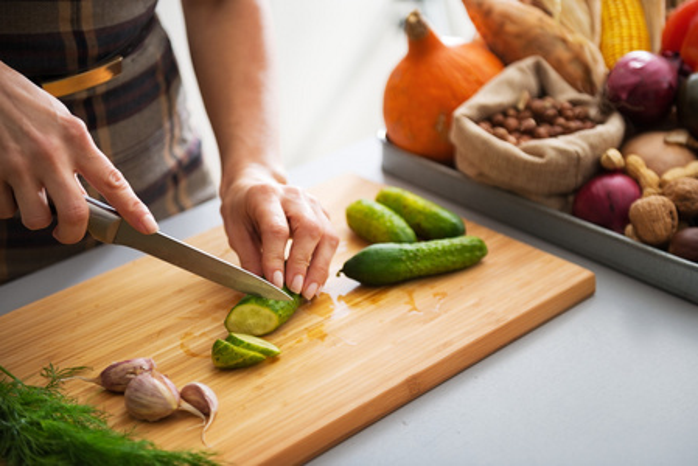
From the image, the width of the burlap sack at (533, 156) is estimated at 15.2 centimeters.
The object referred to as the cucumber at (412, 260) is roughly 12.6 centimeters long.
The estimated width of the cucumber at (412, 260) is 2.9 centimeters.
The cucumber at (412, 260) is at a depth of 95.4 centimeters.
For the orange pumpkin at (432, 89) versus the knife at (176, 252), the deeper object is the orange pumpkin.
